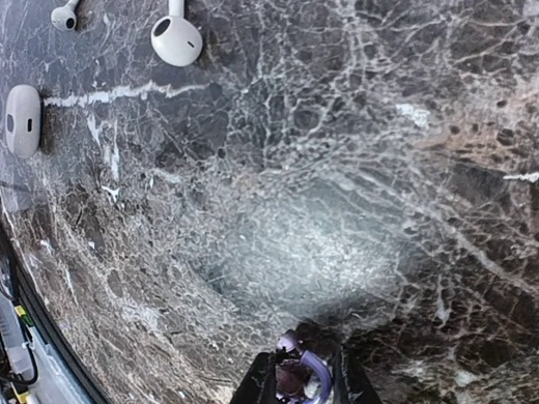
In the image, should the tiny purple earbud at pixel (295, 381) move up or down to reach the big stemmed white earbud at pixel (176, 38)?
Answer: up
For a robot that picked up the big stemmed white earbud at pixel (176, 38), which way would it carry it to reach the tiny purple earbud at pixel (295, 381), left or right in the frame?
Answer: right
